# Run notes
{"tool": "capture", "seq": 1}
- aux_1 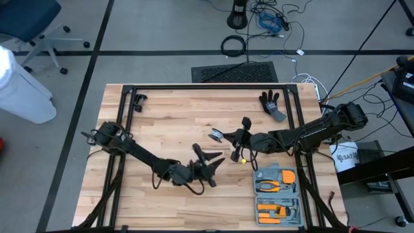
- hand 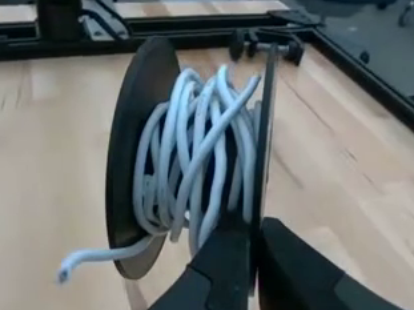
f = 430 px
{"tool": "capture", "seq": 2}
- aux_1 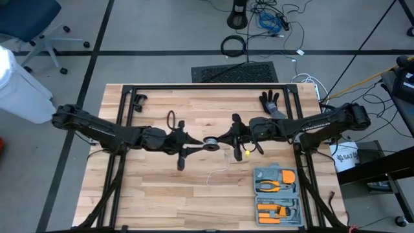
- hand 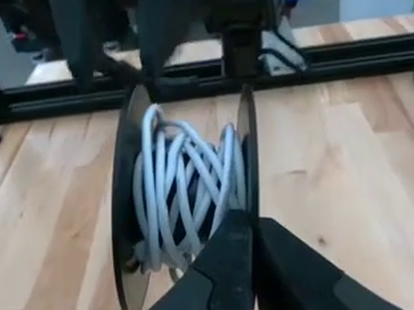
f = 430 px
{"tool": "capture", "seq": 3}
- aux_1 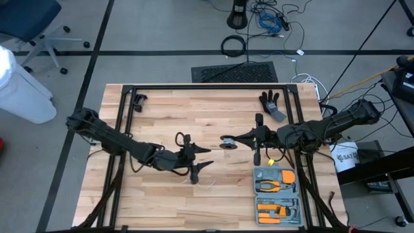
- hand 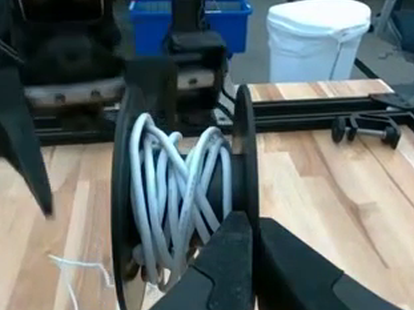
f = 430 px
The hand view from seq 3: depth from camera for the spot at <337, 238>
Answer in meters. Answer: Roughly 0.508 m from the viewpoint.
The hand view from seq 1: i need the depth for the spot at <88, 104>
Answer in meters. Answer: Close to 0.475 m.
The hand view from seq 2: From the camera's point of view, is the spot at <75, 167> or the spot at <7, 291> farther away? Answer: My answer is the spot at <75, 167>.
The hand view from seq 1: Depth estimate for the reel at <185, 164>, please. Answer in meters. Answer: Estimated at 0.117 m.
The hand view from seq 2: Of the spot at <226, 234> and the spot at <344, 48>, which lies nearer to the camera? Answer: the spot at <226, 234>
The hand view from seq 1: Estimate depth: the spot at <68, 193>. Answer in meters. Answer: 0.367 m or so.
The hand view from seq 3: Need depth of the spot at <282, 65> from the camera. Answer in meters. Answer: That's 1.793 m.
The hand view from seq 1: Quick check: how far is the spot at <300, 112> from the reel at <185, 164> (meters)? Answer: It comes to 0.409 m.
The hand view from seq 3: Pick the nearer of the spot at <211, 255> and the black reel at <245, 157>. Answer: That's the spot at <211, 255>.
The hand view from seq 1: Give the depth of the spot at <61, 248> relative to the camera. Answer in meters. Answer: Approximately 0.322 m.
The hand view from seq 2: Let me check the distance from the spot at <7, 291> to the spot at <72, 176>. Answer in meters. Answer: Approximately 0.155 m.
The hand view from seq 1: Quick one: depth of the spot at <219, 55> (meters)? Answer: I'd say 0.600 m.
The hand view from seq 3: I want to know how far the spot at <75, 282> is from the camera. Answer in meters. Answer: Close to 0.453 m.
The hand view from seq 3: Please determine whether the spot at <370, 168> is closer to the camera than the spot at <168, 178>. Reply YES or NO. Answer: NO.
